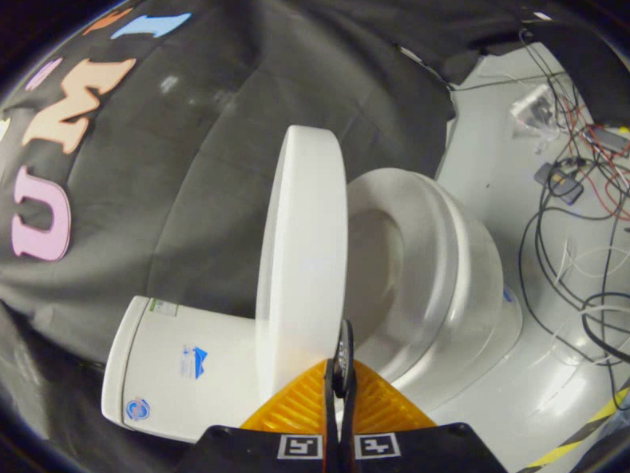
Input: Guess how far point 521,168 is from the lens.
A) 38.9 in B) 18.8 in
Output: B
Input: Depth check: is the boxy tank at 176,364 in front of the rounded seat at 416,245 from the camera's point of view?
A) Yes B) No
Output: B
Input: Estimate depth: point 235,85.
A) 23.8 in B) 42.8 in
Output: A
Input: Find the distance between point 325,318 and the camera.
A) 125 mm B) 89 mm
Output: A
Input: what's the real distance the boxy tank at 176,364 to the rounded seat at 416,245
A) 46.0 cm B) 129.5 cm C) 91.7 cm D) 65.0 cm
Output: A
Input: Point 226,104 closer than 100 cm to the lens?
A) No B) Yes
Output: B
